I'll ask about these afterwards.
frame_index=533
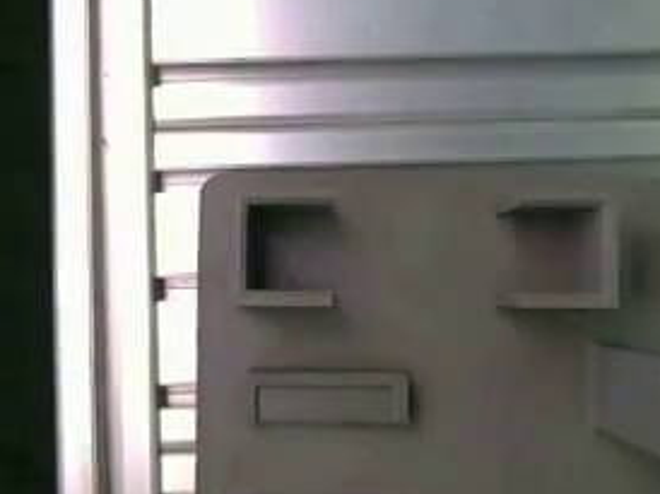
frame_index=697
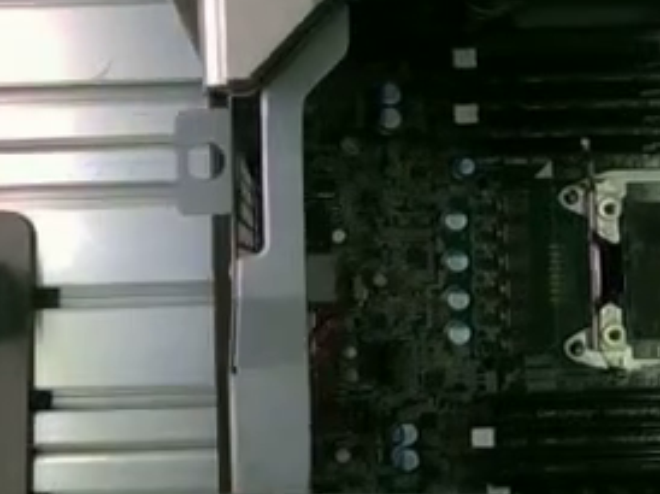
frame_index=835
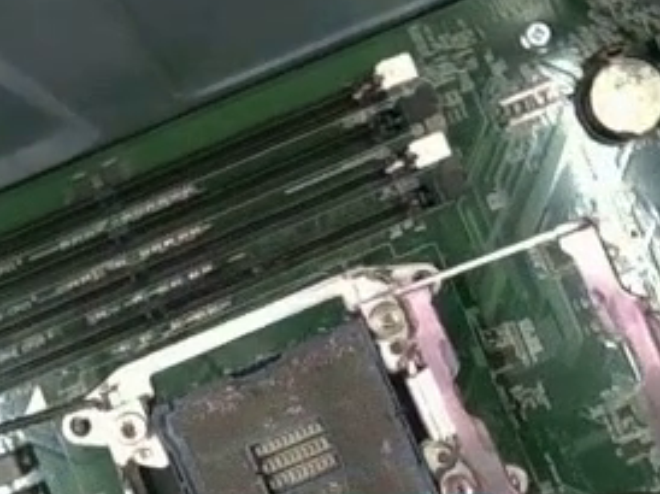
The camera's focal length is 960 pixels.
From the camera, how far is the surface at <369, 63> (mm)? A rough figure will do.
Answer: 247 millimeters
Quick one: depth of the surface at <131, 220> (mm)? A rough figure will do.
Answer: 242 millimeters
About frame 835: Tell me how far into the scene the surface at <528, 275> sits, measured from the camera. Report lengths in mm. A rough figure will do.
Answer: 247 millimeters
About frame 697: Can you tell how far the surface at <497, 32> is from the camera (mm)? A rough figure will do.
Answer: 358 millimeters
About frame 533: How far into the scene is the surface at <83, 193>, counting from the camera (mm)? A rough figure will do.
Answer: 353 millimeters
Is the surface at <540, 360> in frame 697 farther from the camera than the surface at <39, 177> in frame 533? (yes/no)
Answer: no
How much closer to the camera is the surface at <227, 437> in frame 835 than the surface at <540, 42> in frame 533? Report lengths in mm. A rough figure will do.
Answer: 121 millimeters
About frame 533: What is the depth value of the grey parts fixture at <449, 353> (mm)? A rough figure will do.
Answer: 350 millimeters
